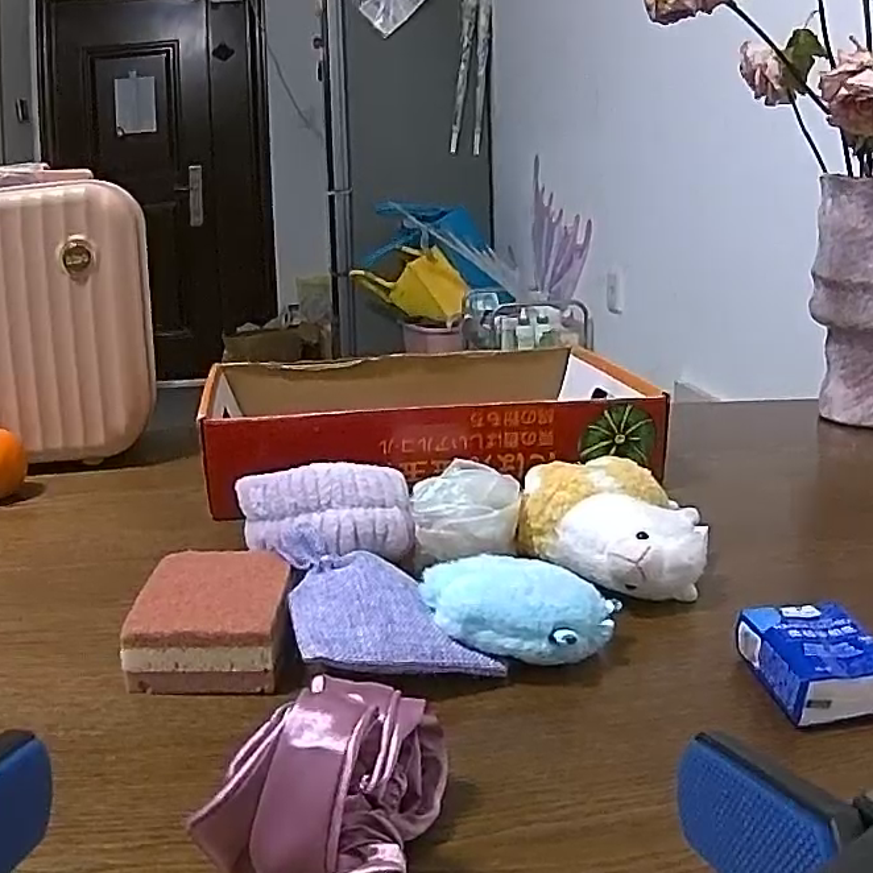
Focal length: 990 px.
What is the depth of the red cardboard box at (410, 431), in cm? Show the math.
Real size ≈ 32.6 cm
Opposite edges: (200, 443), (668, 417)
Size in the image = √((668 - 200)² + (443 - 417)²) = 469 px
Depth = focal length · real size / size in the image = 990 · 32.6 / 469 = 68.8 cm
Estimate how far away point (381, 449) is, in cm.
66.4
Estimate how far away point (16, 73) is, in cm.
423.5
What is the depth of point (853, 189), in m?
0.80
